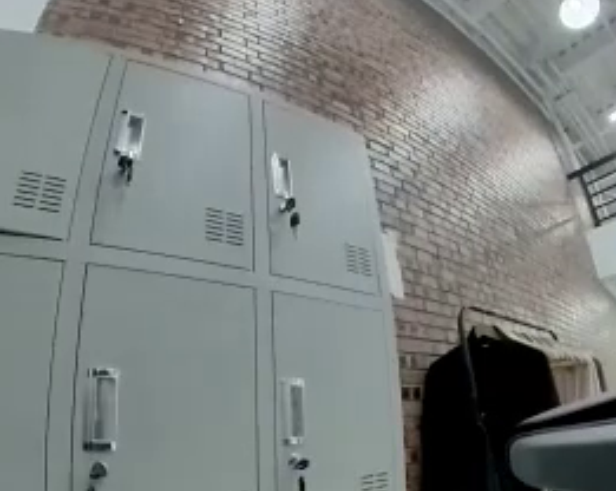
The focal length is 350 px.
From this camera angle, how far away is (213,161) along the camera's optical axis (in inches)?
25.05

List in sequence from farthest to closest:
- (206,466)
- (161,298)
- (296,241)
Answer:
(296,241) > (161,298) > (206,466)

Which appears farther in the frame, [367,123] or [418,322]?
[367,123]

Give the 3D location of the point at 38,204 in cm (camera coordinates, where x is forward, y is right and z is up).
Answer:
(42.3, -36.8, 7.8)

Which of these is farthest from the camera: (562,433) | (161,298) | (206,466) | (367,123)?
(367,123)

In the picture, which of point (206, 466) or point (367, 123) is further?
point (367, 123)

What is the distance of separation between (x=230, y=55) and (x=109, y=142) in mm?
1216

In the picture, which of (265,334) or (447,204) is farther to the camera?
(447,204)

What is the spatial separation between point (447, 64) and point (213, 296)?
3731 millimetres

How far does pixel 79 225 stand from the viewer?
0.447 meters

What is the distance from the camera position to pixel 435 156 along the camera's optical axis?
2246mm

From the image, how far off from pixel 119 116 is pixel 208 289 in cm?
34.3

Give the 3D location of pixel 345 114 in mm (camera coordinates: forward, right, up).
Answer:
(1835, 195, 657)

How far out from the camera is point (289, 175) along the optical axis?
73.1cm

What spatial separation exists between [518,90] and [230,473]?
257.97 inches

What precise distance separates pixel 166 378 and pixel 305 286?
11.60 inches

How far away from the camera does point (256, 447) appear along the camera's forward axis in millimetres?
445

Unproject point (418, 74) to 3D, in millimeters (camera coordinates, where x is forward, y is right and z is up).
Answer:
(2771, 862, 1335)

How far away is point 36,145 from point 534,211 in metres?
3.693

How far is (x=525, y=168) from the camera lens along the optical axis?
353.0 cm

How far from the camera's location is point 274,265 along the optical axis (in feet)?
2.002

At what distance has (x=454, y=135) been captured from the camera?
262.0 cm

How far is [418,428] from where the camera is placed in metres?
1.224
